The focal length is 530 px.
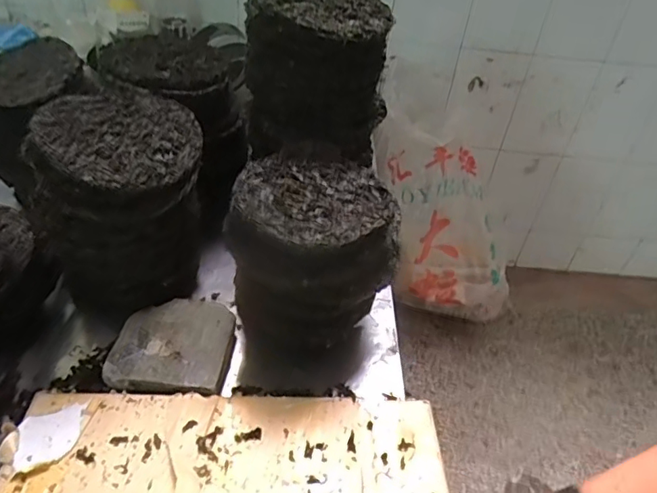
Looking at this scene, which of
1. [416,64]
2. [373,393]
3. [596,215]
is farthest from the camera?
[596,215]

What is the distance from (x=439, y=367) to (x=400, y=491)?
0.995 metres

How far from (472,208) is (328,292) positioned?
0.938m

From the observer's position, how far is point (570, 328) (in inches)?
69.16

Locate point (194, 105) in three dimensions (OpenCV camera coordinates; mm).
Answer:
(-195, -204, 766)

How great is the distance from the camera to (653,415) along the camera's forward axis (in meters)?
1.518

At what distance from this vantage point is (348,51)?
682mm

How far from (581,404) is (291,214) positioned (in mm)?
1305

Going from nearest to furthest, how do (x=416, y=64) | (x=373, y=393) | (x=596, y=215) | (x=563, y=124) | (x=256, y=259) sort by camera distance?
1. (x=256, y=259)
2. (x=373, y=393)
3. (x=416, y=64)
4. (x=563, y=124)
5. (x=596, y=215)

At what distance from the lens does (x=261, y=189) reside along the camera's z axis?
0.668m

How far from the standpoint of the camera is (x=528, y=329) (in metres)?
1.726

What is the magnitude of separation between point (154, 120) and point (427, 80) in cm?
91.1

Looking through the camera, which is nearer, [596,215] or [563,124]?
[563,124]

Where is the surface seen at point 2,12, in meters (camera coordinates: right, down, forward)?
(-0.864, -0.620, 1.398)

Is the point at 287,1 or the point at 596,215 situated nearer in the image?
the point at 287,1

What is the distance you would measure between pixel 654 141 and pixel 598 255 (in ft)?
1.630

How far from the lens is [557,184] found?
169.4cm

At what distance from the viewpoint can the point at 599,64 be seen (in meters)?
1.332

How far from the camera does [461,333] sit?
1.680 metres

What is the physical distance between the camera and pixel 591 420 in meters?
1.500

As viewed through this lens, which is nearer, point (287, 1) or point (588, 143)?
point (287, 1)

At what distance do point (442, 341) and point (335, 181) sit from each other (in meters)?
1.076

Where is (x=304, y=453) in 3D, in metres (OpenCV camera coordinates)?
(-0.028, 0.246, 0.628)
